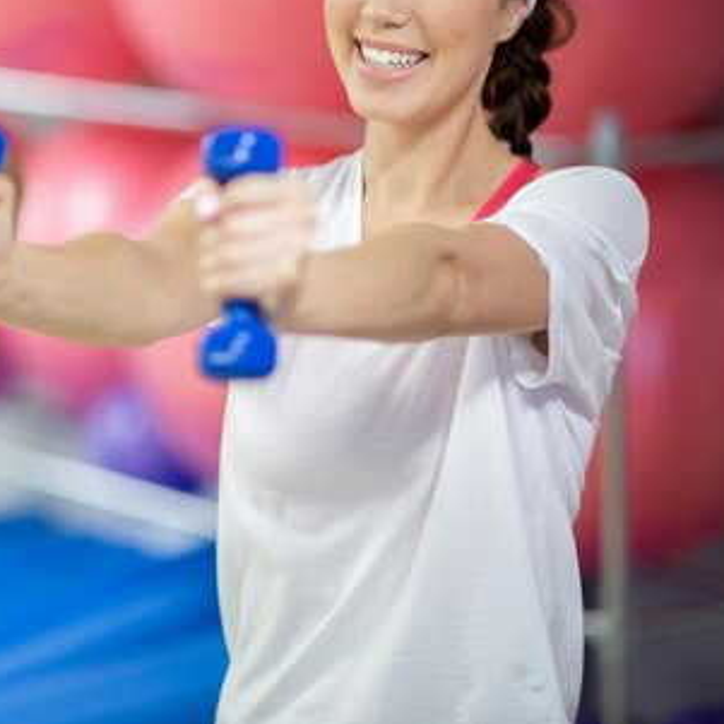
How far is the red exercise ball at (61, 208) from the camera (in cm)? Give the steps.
Endpoints: (117, 126), (72, 411)
True size: about 39.5 cm
Size in the image = sqrt((117 - 72)^2 + (411 - 126)^2) = 289 px
Focal length: about 4340 px
Distance from the camera = focal length * true size / size in the image = 4340 * 39.5 / 289 = 593.2 cm
